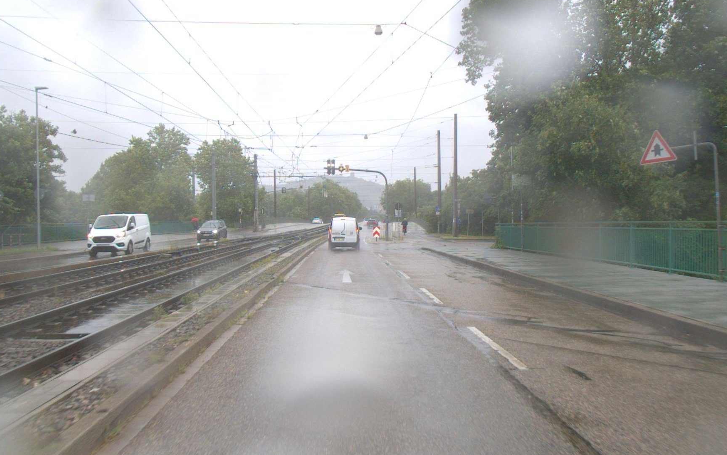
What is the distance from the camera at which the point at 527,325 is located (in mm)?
10243

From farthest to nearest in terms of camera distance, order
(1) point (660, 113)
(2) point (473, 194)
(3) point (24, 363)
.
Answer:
(2) point (473, 194) > (1) point (660, 113) > (3) point (24, 363)

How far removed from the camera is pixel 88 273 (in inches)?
814

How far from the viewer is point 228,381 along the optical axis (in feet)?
21.6

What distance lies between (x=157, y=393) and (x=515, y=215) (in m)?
33.7

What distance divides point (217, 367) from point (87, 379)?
149 cm

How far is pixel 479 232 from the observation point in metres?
74.0

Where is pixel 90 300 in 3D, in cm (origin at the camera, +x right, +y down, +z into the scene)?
(-559, 142, 1388)

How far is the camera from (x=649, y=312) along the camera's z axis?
1111cm

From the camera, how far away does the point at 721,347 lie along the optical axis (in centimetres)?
852

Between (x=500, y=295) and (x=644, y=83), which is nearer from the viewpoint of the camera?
(x=500, y=295)

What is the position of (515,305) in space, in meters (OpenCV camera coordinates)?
(2.86, 1.40, 12.75)

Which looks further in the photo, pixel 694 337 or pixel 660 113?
pixel 660 113

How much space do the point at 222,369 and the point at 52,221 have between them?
1672 inches

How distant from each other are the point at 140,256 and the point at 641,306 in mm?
22866

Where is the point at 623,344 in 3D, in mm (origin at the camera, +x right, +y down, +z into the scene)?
(3258, 1400, 8541)

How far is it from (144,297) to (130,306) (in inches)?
93.5

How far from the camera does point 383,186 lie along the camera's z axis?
52.1 meters

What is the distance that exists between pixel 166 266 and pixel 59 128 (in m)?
27.8

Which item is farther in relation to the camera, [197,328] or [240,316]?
[240,316]

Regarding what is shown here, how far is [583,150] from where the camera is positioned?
26793 mm

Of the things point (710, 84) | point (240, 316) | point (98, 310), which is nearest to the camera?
point (240, 316)

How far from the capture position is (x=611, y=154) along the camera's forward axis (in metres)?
27.7
